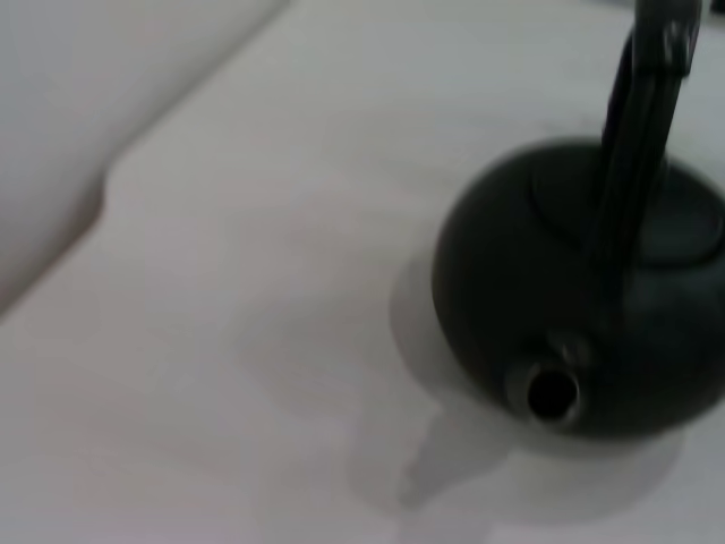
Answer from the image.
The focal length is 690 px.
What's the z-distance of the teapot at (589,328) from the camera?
about 23.0 centimetres
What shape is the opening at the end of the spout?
The opening at the end of the spout is round.
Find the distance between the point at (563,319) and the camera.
about 23.3 centimetres
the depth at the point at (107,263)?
about 34.7 centimetres
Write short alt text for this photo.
A blurry view from above of a black teapot on a white surface.
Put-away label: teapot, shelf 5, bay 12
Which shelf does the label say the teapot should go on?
Shelf 5
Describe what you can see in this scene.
A dark, rounded teapot with a tall handle over its top sits on a pale surface, with its spout facing the camera. It casts soft shadows on the surface, and a pale object or wall fills the upper left corner. The picture is a little blurry.
